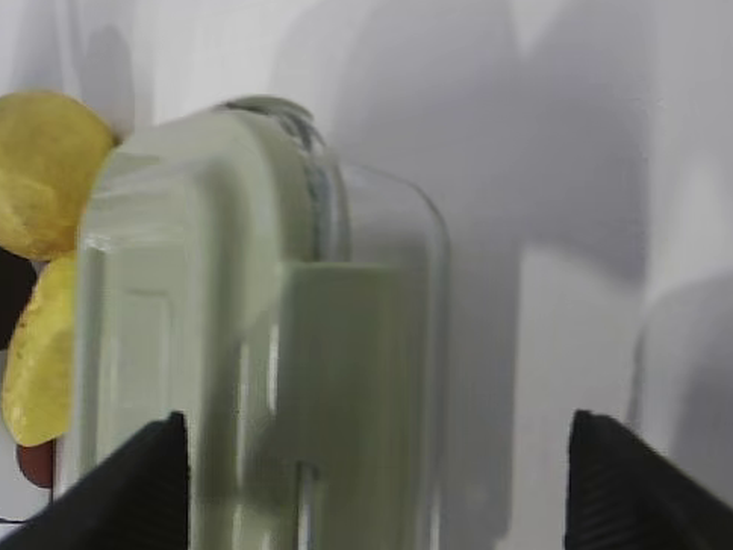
[INFO] the pear @ column 11, row 176 lateral offset from the gripper axis: left: 14.7 cm
[INFO] forward distance from the fingertips along the approach axis to the pear @ column 11, row 176: 21.2 cm
